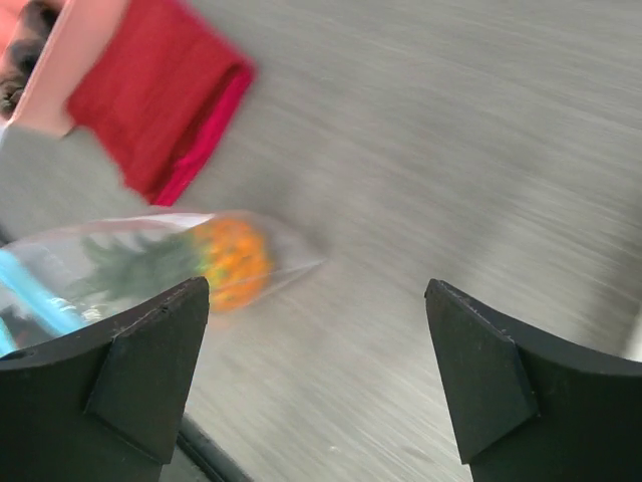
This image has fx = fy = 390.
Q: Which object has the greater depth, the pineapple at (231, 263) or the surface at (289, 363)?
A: surface at (289, 363)
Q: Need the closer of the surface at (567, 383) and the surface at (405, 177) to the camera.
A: surface at (567, 383)
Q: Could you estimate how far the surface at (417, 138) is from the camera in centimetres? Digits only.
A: 40.4
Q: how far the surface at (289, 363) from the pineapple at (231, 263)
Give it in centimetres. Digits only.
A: 14.1
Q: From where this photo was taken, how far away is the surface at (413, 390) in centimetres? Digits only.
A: 38.6
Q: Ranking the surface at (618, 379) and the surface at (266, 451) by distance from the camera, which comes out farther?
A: surface at (266, 451)
